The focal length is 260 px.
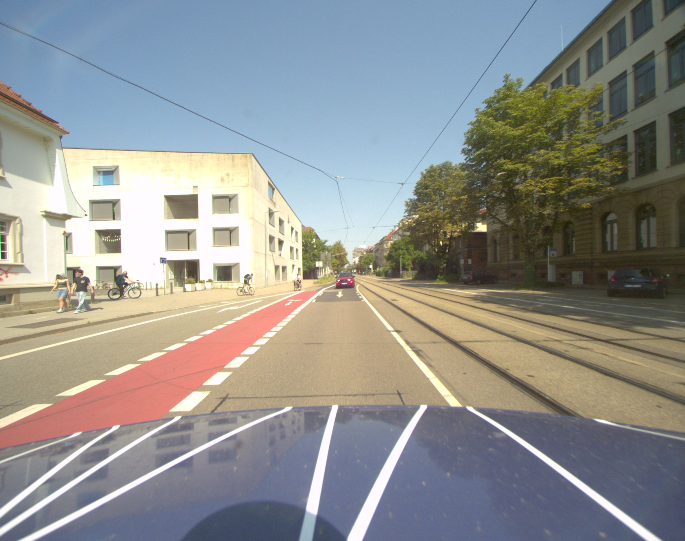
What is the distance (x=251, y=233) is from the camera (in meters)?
25.8

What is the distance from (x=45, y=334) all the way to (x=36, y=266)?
5.17 meters

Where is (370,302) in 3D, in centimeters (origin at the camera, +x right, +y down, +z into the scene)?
(134, 156, 1268)

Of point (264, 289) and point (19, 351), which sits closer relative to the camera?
point (19, 351)

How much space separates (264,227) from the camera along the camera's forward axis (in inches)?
1145

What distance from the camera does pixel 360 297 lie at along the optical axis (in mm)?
14963

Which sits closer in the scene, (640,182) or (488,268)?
(640,182)

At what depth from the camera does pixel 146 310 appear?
1233 centimetres

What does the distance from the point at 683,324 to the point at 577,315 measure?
2.04 metres

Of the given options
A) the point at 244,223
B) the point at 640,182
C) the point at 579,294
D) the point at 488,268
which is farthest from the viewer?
the point at 488,268

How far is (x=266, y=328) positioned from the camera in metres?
7.99

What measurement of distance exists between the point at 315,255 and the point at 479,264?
34962 millimetres

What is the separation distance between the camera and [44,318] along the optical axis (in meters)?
9.82

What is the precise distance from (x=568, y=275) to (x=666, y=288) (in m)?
9.93

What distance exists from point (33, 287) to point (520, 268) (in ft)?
121

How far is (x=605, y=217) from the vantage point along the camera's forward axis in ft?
65.8

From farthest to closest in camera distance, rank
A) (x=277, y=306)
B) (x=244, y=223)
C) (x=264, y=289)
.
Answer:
(x=264, y=289) > (x=244, y=223) > (x=277, y=306)

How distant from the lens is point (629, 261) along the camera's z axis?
1787 cm

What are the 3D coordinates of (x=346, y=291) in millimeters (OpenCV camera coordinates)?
(253, 1616, 19618)

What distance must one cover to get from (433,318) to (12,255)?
15766mm

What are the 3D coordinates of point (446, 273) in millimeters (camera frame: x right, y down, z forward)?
(13768, 385, 35237)

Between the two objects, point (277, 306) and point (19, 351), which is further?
point (277, 306)

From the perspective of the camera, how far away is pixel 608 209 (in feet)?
64.0
